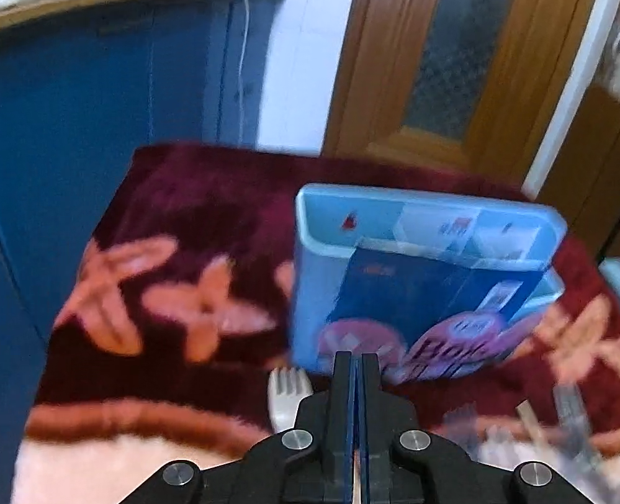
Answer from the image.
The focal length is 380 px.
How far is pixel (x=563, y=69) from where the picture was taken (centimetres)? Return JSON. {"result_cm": 110.5}
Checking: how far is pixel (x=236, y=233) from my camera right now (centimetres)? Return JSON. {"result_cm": 35.8}
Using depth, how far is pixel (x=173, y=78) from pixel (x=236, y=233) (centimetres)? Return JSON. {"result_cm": 69.9}
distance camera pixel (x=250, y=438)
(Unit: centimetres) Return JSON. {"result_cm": 20.9}
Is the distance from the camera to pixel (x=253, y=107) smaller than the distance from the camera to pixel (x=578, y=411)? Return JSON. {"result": false}
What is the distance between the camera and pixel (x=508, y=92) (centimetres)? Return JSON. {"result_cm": 123.9}
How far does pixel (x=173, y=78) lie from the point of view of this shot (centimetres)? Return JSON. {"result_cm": 84.7}
